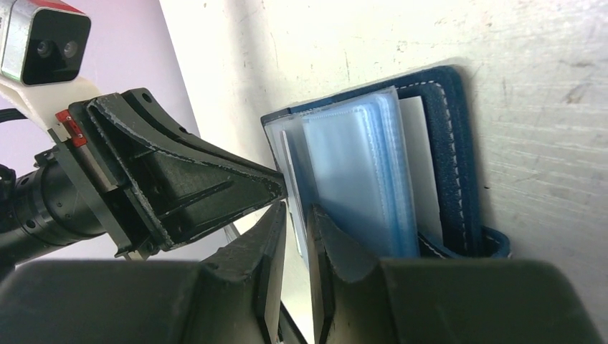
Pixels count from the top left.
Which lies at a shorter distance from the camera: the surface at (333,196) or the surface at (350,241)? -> the surface at (350,241)
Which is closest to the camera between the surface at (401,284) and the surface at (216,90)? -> the surface at (401,284)
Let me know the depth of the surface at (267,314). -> 85 millimeters
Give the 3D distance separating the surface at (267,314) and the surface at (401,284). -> 63 millimeters
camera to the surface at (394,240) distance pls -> 97 millimeters
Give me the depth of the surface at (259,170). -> 202 millimeters
